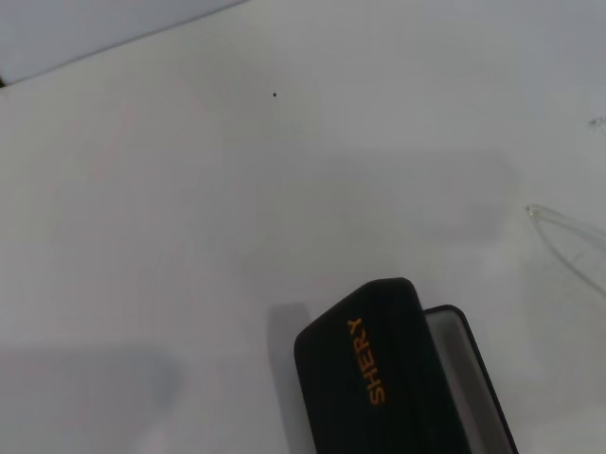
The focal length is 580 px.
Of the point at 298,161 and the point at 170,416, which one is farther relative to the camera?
the point at 298,161

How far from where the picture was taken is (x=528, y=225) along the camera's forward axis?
1.080ft

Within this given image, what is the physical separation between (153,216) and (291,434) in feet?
0.44

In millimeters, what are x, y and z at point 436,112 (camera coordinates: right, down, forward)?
(86, -72, 355)

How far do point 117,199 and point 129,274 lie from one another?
0.04m

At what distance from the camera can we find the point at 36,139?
32.2 centimetres

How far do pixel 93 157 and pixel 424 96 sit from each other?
0.20 meters

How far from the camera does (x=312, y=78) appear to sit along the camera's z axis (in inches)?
14.10

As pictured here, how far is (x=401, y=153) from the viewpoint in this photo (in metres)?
0.34

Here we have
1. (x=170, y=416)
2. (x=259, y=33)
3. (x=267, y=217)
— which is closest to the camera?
(x=170, y=416)

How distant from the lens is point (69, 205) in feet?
1.01

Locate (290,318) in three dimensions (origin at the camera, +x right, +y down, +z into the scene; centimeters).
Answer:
(-0.3, 4.6, 29.6)

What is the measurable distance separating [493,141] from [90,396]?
0.865 ft

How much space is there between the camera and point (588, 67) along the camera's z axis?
0.38m

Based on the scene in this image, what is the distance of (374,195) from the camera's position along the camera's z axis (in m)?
0.33

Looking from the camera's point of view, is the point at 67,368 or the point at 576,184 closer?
the point at 67,368

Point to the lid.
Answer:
[379,363]

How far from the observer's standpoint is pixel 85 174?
1.041 feet
